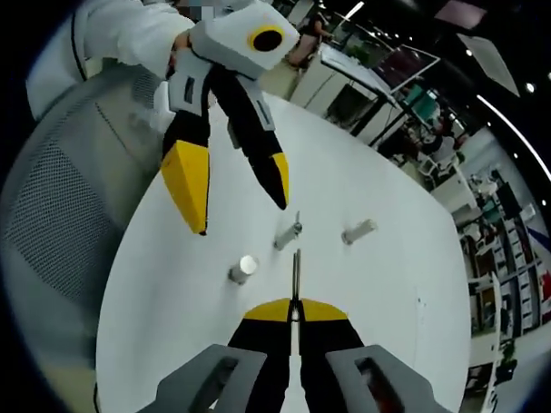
Q1. Let me know the depth of the point at x=127, y=270. (Unit: millimetres) Number only.
A1. 176

Q2. For this photo, is the point at x=341, y=270 or the point at x=181, y=291 closer to the camera?
A2. point at x=181, y=291

Q3. Say which is nearer to the lens: the point at x=430, y=213 or the point at x=164, y=357.
A3. point at x=164, y=357

Q4. Now determine: the point at x=260, y=279 or the point at x=271, y=213, which is farther from the camera?
A4. point at x=271, y=213

